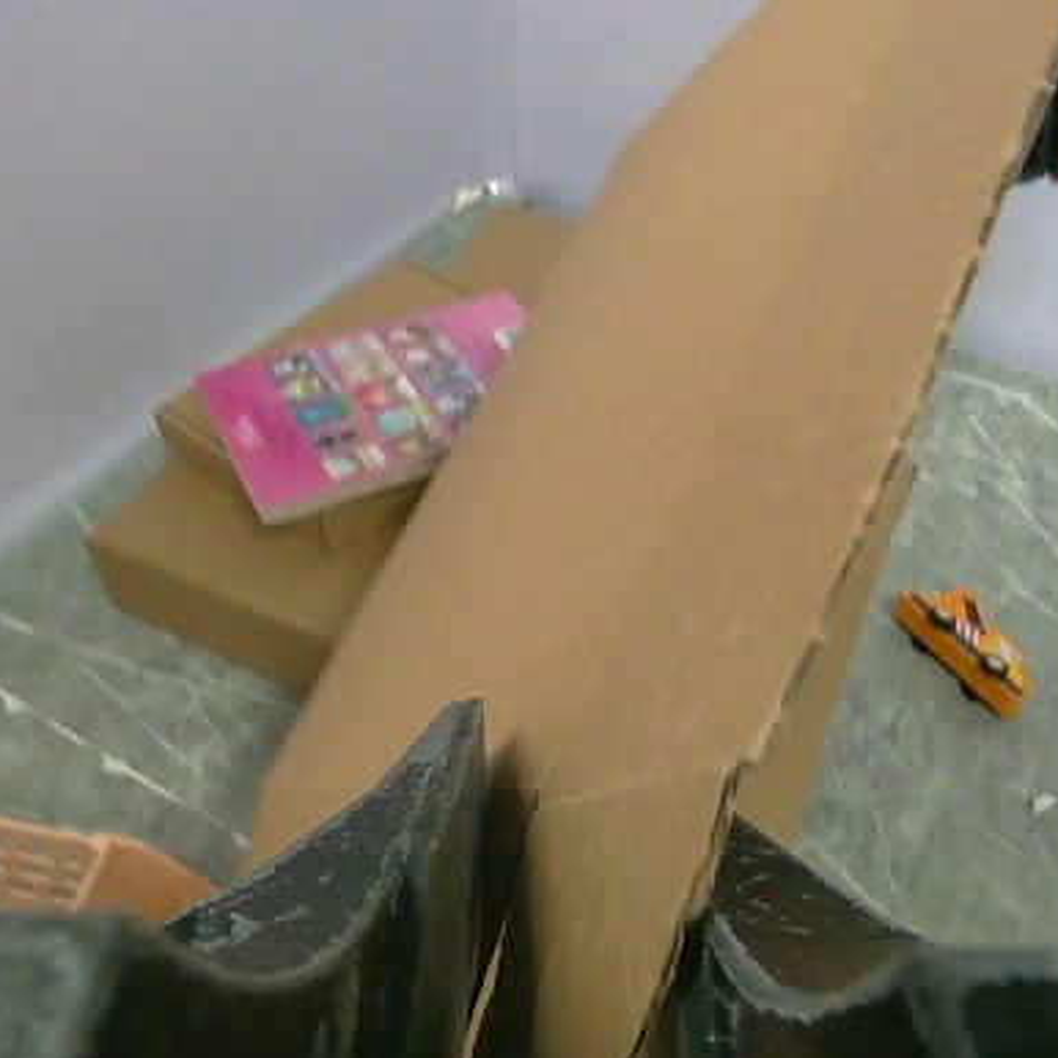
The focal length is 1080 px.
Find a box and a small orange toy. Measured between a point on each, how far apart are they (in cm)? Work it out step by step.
Box: at (509, 248), depth ≈ 82.4 cm
Small orange toy: at (949, 625), depth ≈ 60.3 cm
Difference in the image plane ≈ 38.2 cm
Depth difference = 82.4 - 60.3 = 22.1 cm
Distance = √(difference in the image plane² + depth difference²) = √(38.2² + 22.1²) = 44.1 cm
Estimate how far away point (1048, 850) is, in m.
0.534
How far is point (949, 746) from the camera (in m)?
0.574
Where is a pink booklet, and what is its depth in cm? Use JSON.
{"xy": [325, 424], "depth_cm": 57.7}
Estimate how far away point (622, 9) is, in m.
0.837
